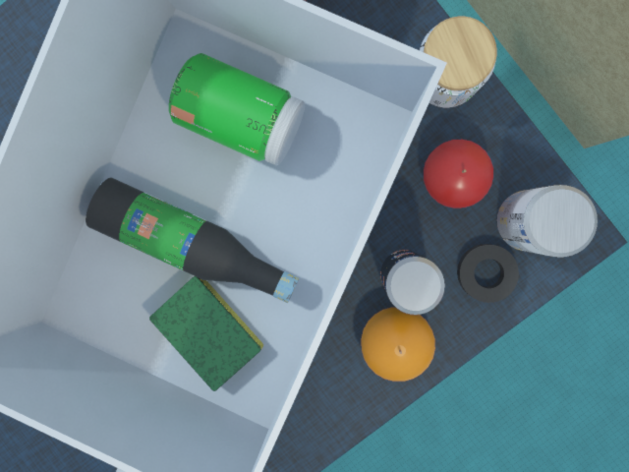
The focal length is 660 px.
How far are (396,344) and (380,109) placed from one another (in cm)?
25.6

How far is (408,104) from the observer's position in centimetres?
69.4

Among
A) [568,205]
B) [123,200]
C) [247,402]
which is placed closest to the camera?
[568,205]

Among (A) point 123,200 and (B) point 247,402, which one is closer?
(A) point 123,200

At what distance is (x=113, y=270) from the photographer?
748mm

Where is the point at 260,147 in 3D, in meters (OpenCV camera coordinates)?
(-0.054, -0.089, 0.667)

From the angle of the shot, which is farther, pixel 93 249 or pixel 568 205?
pixel 93 249

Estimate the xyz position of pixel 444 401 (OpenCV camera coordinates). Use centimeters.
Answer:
(33.0, 41.9, 166.6)

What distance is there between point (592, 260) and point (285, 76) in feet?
1.287

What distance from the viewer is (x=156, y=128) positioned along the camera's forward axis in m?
0.741

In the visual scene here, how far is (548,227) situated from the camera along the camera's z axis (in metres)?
0.601

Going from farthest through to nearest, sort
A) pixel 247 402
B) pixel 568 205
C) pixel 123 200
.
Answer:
pixel 247 402 > pixel 123 200 > pixel 568 205

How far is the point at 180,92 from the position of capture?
659 mm

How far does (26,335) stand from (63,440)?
0.202 metres

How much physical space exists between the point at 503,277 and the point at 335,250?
0.183m

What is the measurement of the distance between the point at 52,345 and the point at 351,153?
1.260 feet

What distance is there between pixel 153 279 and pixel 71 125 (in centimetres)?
20.6

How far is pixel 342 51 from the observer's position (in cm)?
59.2

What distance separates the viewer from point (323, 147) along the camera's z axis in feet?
2.396

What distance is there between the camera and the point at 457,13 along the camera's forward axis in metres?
1.638

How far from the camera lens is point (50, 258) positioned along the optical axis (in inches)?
27.65

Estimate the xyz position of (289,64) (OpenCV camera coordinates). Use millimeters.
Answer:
(-28, -190, 730)

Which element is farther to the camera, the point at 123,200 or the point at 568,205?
the point at 123,200
